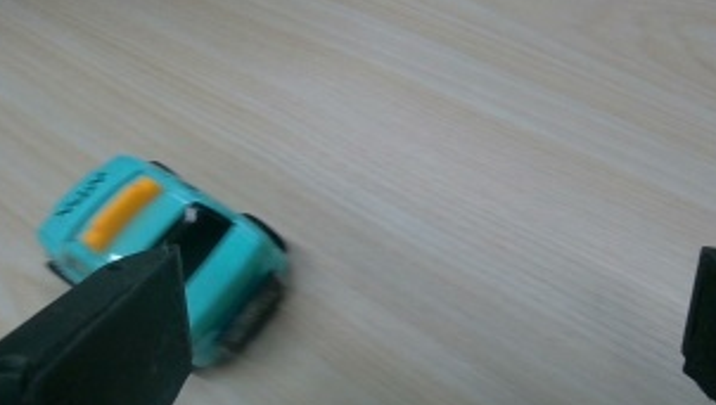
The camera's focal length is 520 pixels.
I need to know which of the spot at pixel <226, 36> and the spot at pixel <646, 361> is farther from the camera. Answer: the spot at pixel <226, 36>
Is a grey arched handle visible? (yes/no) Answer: no
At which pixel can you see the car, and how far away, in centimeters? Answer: <212, 275>, 12.2 cm
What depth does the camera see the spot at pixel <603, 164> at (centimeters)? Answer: 15.1 cm
